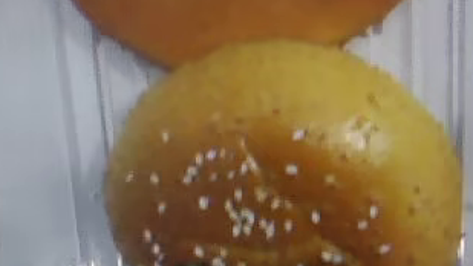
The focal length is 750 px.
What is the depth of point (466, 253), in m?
0.222
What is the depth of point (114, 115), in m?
0.216
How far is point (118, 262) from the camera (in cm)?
22.9
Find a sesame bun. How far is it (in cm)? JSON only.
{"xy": [279, 164], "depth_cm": 17.0}
